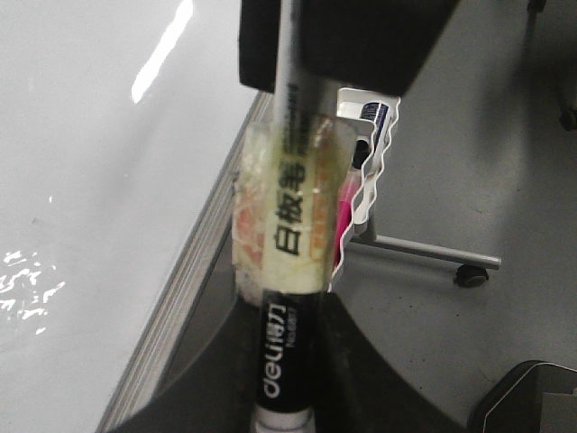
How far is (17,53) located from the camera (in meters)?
0.234

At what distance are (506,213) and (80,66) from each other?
3.753 ft

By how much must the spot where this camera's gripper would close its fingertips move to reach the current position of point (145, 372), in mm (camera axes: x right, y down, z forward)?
(-69, 51, 101)

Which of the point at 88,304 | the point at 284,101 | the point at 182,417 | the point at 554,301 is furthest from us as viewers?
the point at 554,301

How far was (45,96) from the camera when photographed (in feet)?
0.784

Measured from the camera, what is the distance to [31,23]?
240 mm

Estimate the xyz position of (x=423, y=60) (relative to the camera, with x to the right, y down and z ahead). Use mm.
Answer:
(26, -27, 87)

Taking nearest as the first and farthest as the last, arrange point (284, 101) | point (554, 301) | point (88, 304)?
point (284, 101) < point (88, 304) < point (554, 301)

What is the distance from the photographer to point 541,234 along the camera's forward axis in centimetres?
112.1

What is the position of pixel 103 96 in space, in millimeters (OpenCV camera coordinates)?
(-108, -60, 260)

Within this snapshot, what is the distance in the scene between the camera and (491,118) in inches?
52.89

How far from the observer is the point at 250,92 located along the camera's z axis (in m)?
0.290

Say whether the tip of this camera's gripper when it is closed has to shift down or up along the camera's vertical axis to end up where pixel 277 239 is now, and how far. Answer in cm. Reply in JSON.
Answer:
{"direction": "up", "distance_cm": 2.4}

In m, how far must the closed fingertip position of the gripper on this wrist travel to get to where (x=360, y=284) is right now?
1.024

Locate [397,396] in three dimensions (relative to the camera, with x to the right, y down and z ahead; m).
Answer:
(0.017, 0.031, 0.071)

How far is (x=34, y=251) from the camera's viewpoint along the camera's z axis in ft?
0.726

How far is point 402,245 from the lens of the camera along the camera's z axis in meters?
1.102

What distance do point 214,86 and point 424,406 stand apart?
0.257m

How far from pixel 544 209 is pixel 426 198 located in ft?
0.946

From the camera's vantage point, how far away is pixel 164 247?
24.7 centimetres

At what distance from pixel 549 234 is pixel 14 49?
119.6cm

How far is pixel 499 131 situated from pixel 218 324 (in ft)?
4.255

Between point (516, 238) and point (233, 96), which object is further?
point (516, 238)

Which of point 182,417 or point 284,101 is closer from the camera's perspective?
point 182,417

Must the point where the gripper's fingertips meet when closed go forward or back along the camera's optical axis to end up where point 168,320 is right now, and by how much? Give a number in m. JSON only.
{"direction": "forward", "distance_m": 0.114}

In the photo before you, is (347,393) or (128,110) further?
(128,110)

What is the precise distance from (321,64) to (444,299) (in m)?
1.070
